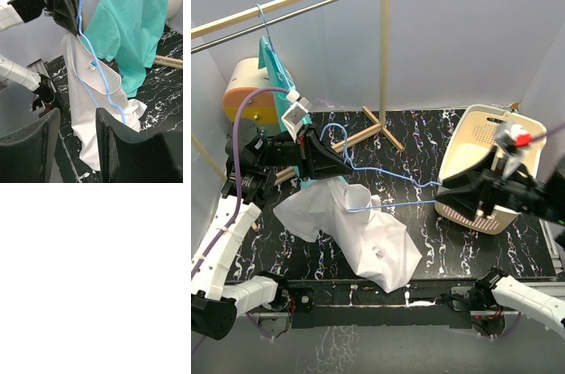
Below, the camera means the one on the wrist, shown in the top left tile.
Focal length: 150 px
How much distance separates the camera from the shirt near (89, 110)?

The shirt near (89, 110) sits 484 millimetres from the camera.

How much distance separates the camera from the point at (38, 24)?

The point at (38, 24) sits 761 millimetres from the camera.

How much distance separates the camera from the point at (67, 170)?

The point at (67, 170) sits 538 millimetres from the camera.

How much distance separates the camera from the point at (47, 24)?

The point at (47, 24) sits 783 millimetres from the camera.

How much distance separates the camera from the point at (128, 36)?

The point at (128, 36) sits 492 millimetres from the camera.

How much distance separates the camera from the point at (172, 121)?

The point at (172, 121) sits 561 millimetres from the camera.

